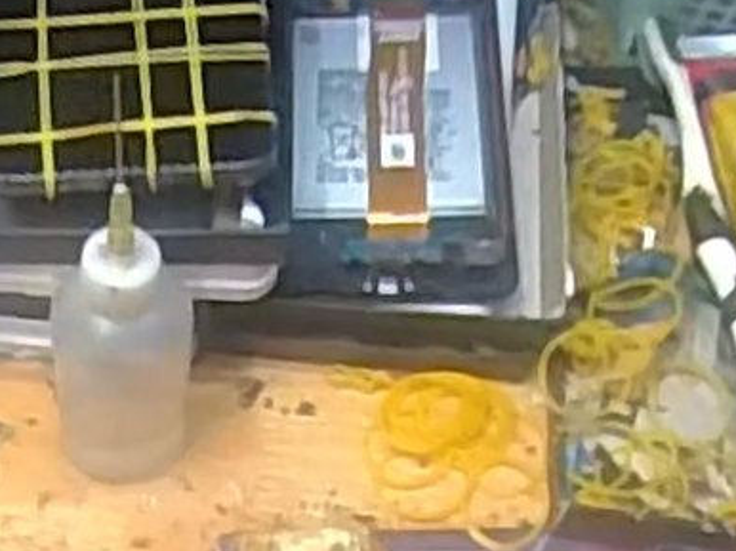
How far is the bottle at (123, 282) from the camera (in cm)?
35.1
